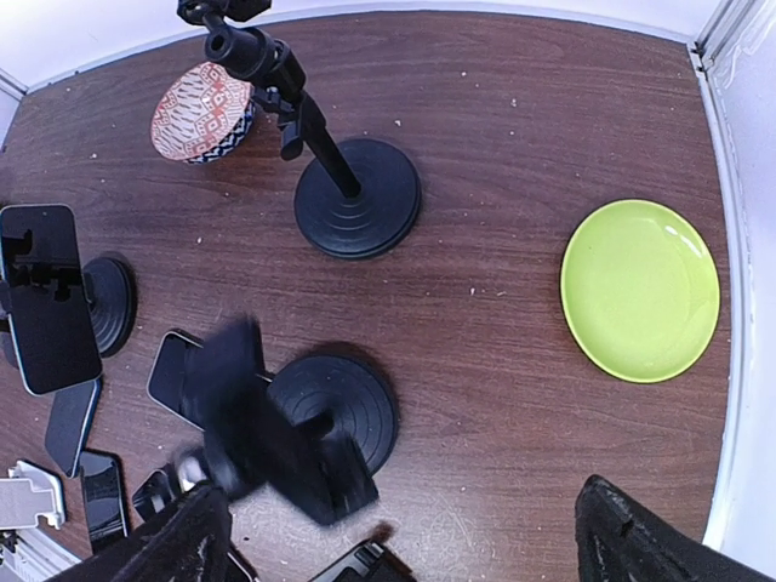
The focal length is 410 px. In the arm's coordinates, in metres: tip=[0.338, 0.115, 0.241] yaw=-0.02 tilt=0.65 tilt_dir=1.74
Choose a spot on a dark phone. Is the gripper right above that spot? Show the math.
Dark phone: at (50, 318)
Spot straight below the gripper: (441, 419)
Offset right in the image ≈ -0.280 m
Offset up in the image ≈ 0.066 m
Image right, in the arm's axes = (cos(yaw), sin(yaw)) = (cos(-0.02), sin(-0.02)) = (1.000, -0.020)
Image up, in the arm's axes = (-sin(yaw), cos(yaw)) = (0.020, 1.000)
Move = offset right × image right + offset up × image up = -0.280 × (1.000, -0.020) + 0.066 × (0.020, 1.000) = (-0.279, 0.072) m
Target = tip + move = (0.338, 0.115) + (-0.279, 0.072) = (0.059, 0.187) m
Distance to move = √((-0.279)² + 0.072²) = 0.288 m
Lined up (within 0.02 m)? 0.288 ≥ 0.02, so no
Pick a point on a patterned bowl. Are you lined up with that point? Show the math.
Patterned bowl: at (203, 115)
Spot straight below the gripper: (441, 419)
Offset right in the image ≈ -0.241 m
Offset up in the image ≈ 0.305 m
Image right, in the arm's axes = (cos(yaw), sin(yaw)) = (cos(-0.02), sin(-0.02)) = (1.000, -0.020)
Image up, in the arm's axes = (-sin(yaw), cos(yaw)) = (0.020, 1.000)
Move = offset right × image right + offset up × image up = -0.241 × (1.000, -0.020) + 0.305 × (0.020, 1.000) = (-0.235, 0.310) m
Target = tip + move = (0.338, 0.115) + (-0.235, 0.310) = (0.103, 0.425) m
Distance to move = √((-0.235)² + 0.310²) = 0.389 m
Lined up (within 0.02 m)? 0.389 ≥ 0.02, so no
